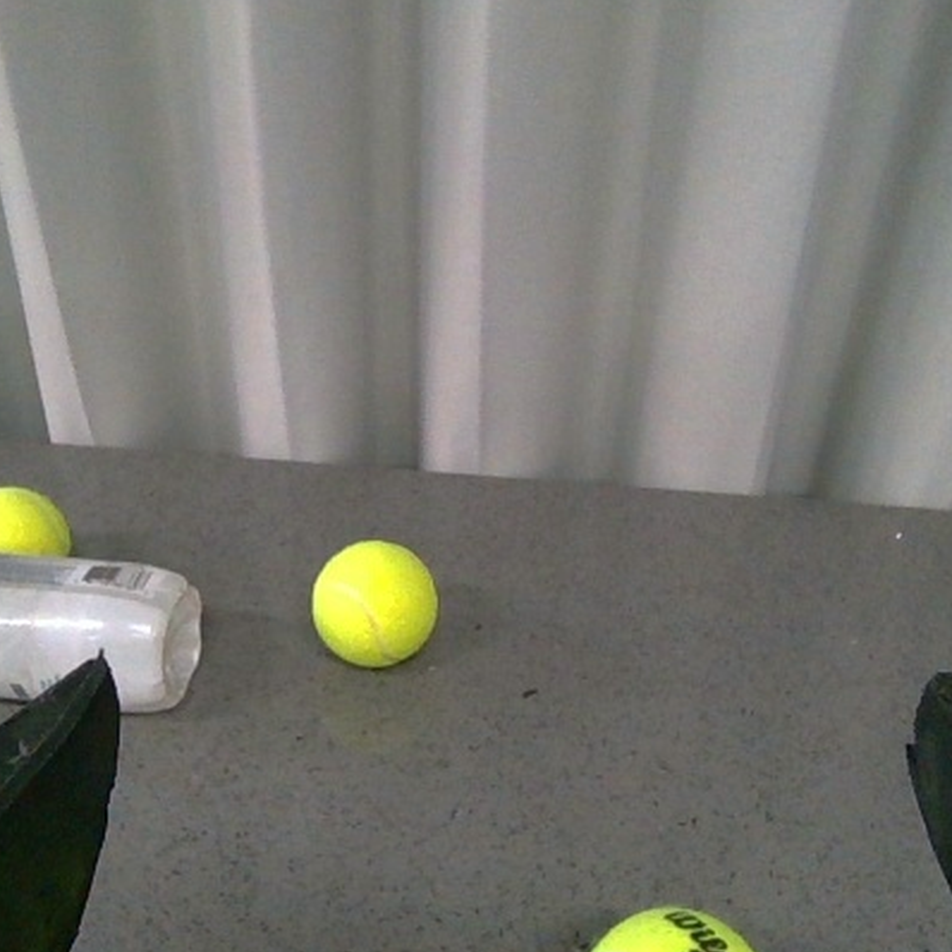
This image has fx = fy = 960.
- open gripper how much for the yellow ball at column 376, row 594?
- 0.068m
